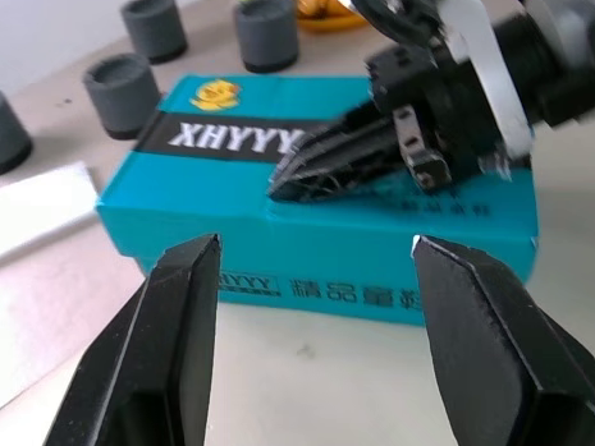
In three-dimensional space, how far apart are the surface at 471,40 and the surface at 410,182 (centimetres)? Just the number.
7.6

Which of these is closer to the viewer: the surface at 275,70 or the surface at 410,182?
surface at 410,182

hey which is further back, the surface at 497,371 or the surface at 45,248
surface at 45,248

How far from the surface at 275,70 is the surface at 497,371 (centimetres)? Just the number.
48.6

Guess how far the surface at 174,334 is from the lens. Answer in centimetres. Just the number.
6.4

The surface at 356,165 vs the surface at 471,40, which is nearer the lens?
surface at 471,40

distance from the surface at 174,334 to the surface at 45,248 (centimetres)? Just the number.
37.6

